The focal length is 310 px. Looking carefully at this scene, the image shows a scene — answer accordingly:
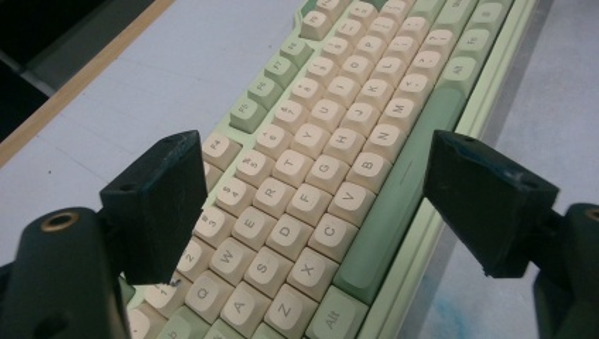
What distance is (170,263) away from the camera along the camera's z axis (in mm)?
81

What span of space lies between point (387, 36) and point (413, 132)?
76 mm

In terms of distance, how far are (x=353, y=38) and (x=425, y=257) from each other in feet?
0.461

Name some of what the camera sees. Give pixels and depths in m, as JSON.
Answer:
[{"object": "keyboard", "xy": [339, 141], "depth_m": 0.161}]

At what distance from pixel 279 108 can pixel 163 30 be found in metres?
0.268

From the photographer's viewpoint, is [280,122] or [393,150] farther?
[280,122]

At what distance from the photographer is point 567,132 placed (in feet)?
0.519

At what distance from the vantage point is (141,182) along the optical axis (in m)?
0.072

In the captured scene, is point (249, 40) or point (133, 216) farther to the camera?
point (249, 40)

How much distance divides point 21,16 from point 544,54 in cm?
166.7

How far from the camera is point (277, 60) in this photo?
0.654 ft

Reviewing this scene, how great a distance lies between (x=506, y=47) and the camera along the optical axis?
173 mm

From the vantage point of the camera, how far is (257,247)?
0.486 feet

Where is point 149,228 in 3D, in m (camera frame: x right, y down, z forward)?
(-0.036, 0.014, 0.072)

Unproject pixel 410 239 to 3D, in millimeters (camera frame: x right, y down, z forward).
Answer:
(48, 30, 134)

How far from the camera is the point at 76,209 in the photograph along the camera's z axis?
0.236ft

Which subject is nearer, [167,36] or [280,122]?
[280,122]

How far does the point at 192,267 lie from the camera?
145mm
